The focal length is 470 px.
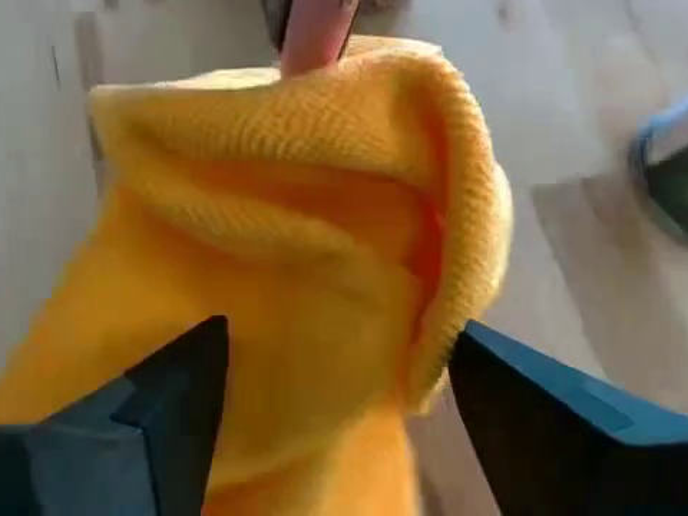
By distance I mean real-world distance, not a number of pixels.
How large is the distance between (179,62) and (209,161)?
0.406 feet

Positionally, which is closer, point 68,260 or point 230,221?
point 230,221

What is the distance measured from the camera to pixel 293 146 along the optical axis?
9.4 cm

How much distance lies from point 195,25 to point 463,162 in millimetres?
165

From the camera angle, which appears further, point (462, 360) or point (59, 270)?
point (59, 270)

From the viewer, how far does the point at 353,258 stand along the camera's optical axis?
4.10 inches

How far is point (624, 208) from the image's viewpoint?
0.213m

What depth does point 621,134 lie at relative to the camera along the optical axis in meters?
0.223

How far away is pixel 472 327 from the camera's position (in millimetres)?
98

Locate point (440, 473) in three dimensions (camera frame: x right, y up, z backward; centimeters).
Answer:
(3.5, -7.9, -17.2)

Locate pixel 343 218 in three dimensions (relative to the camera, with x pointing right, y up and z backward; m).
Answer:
(0.000, 0.009, -0.105)

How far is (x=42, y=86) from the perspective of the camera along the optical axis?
0.184m

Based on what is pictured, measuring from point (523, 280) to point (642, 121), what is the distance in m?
0.103

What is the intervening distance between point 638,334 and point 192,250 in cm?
18.4

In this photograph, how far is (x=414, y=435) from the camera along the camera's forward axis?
173mm

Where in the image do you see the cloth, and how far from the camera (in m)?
[291, 273], 0.108 m

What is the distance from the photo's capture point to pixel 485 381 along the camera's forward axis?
0.089 metres

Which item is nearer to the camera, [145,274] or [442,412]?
[145,274]
